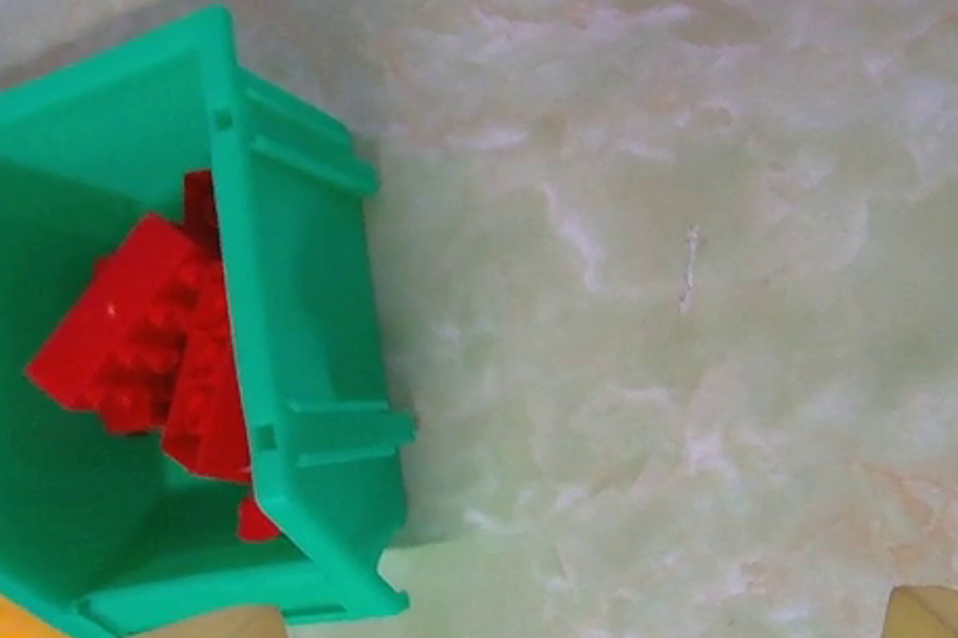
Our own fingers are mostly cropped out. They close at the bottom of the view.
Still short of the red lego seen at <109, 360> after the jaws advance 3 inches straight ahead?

yes

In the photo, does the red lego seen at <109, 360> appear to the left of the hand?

yes

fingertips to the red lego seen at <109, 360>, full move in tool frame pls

5.7 inches left, 1.8 inches down, 6.0 inches forward

